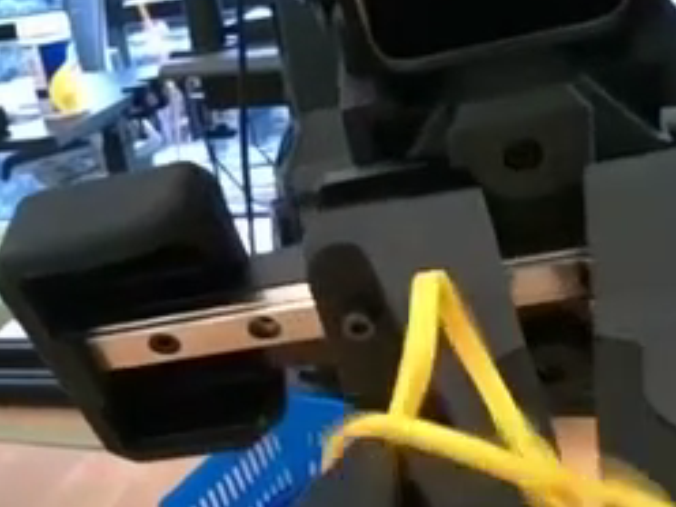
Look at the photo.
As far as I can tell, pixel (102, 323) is 16.4cm from the camera.
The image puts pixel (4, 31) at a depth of 332.1cm.
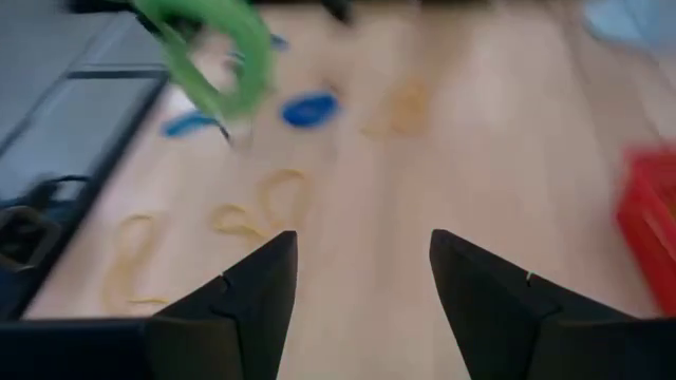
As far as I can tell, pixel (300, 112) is 37.9cm from the camera.
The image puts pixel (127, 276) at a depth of 29.3cm.
